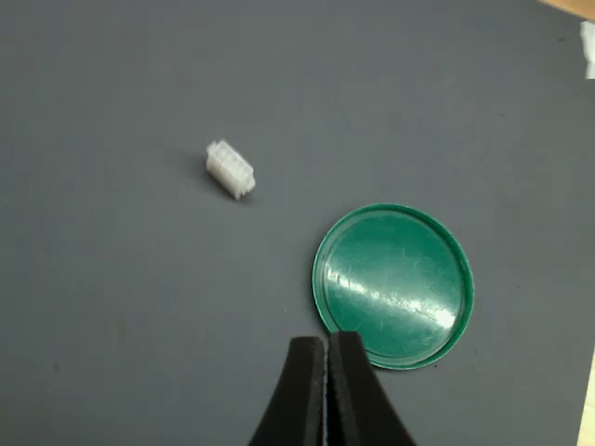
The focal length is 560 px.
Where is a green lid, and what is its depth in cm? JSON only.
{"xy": [393, 283], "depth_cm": 29.6}
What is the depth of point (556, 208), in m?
0.325
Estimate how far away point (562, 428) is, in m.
0.289
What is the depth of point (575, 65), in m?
0.358
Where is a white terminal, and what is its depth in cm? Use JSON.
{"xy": [229, 168], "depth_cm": 28.2}
